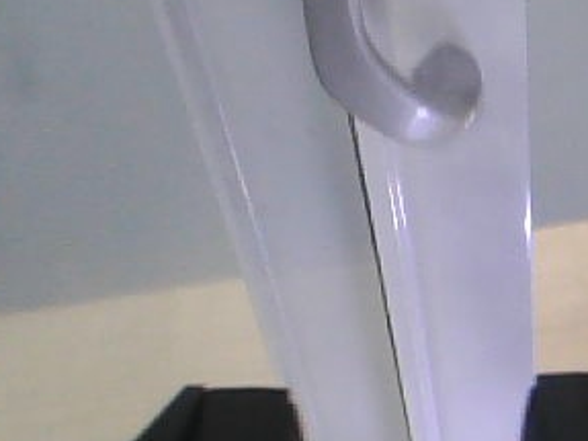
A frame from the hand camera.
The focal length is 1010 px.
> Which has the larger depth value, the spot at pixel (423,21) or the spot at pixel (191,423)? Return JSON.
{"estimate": "spot at pixel (423,21)"}
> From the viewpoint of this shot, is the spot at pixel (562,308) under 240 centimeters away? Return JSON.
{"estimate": true}
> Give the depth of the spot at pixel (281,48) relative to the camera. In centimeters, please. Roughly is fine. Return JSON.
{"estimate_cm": 42}
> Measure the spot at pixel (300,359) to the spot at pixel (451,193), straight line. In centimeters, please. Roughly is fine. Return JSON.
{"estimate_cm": 13}
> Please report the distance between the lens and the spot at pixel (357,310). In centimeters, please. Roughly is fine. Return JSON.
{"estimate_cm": 53}
